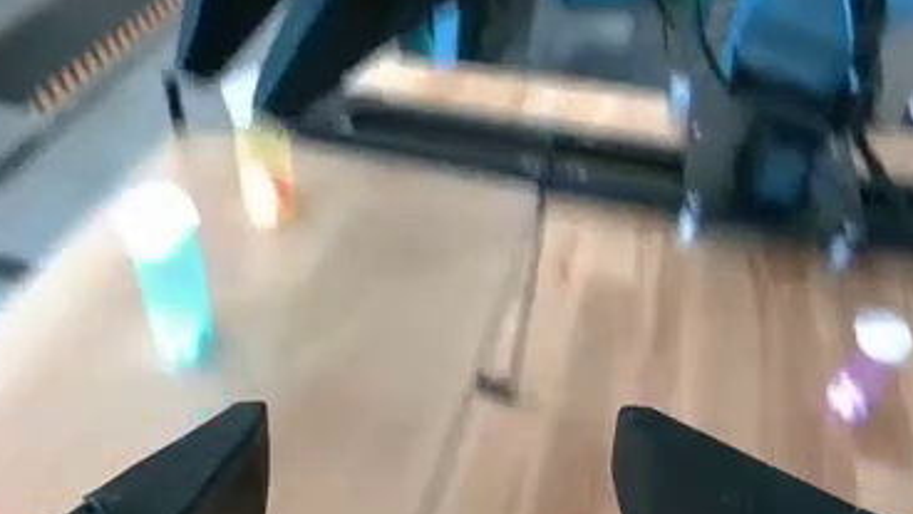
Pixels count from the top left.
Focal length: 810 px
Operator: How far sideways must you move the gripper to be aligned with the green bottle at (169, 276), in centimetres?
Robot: Close to 8.6 centimetres to the left.
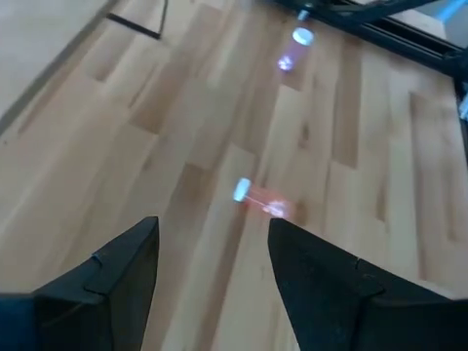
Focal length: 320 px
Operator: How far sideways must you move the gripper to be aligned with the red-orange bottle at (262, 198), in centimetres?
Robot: Close to 7.4 centimetres to the right.
